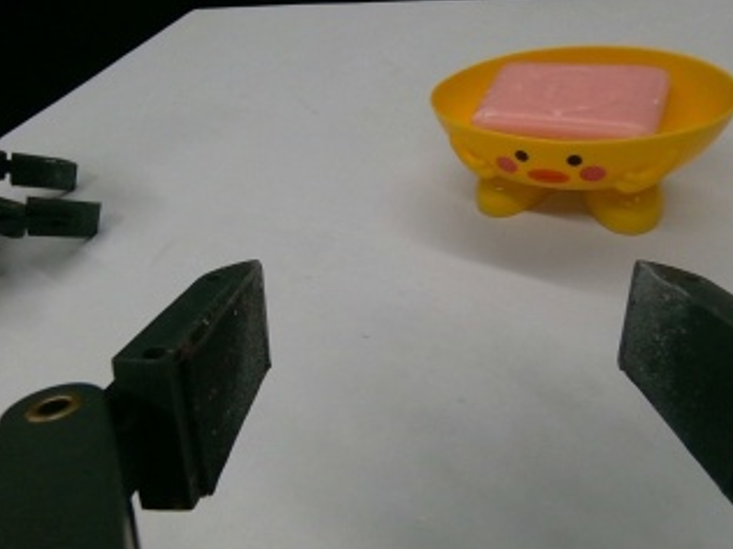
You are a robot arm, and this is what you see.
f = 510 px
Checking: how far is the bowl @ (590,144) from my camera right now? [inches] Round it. Estimated at 7 in.
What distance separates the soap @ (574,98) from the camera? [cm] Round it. I'd estimate 21 cm.
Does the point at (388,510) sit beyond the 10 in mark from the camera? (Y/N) N
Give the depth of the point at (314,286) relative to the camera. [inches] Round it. 10 in.
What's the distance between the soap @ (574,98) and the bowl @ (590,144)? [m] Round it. ~0.03 m
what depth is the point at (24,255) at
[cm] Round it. Maybe 36 cm.
